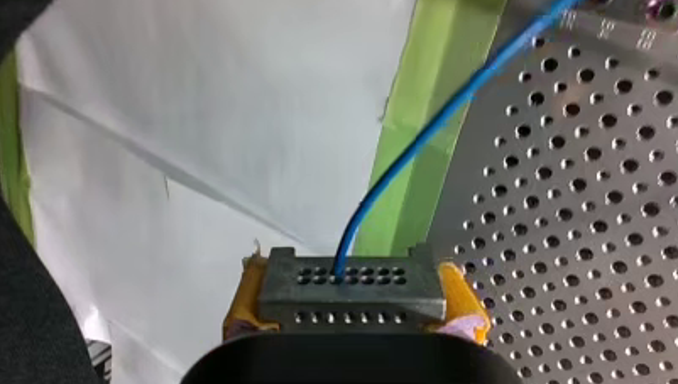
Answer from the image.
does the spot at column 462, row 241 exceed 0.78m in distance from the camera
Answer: No
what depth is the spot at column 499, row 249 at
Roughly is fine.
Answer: Somewhere near 33cm.
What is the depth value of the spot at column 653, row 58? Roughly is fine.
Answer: It's roughly 26cm from the lens.
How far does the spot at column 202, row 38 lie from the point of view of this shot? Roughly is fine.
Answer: Somewhere near 39cm.
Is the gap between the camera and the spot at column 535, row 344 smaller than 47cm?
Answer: Yes
